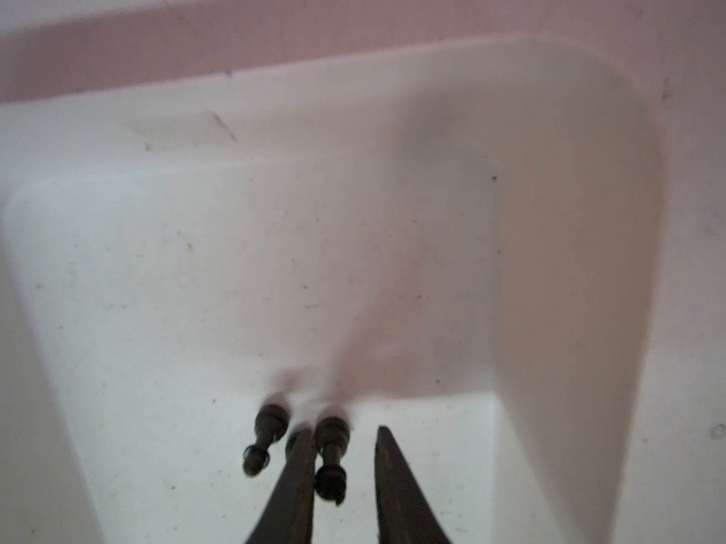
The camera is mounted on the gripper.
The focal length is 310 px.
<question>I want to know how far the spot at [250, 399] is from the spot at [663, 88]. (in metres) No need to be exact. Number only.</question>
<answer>0.15</answer>
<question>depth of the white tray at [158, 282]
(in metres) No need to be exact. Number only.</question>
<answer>0.10</answer>
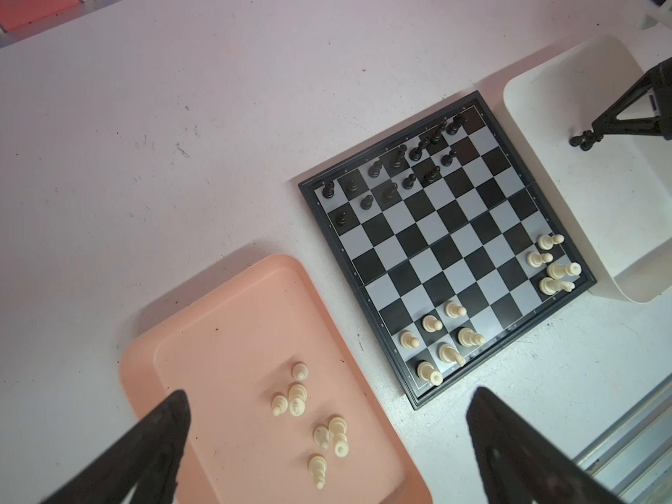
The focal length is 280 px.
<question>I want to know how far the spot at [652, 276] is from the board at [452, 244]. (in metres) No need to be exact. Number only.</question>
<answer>0.24</answer>
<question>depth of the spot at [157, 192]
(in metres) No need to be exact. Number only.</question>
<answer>0.31</answer>
